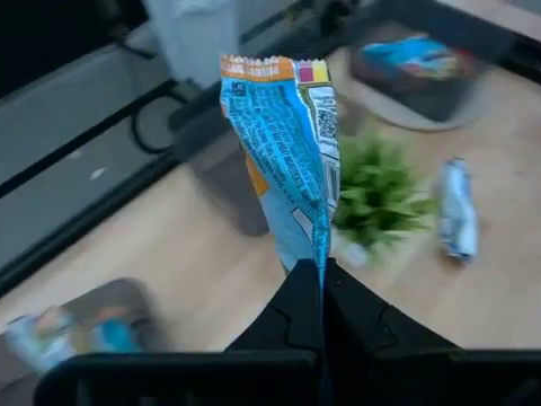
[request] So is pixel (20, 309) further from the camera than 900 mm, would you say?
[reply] nope
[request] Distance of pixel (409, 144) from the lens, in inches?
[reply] Around 19.8 in.
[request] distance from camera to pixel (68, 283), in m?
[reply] I'd estimate 0.403 m.
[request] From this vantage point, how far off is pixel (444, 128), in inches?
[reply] Maybe 20.1 in.
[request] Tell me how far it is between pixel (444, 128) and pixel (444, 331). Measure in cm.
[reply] My estimate is 28.6 cm.
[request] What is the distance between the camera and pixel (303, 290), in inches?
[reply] Looks like 3.3 in.
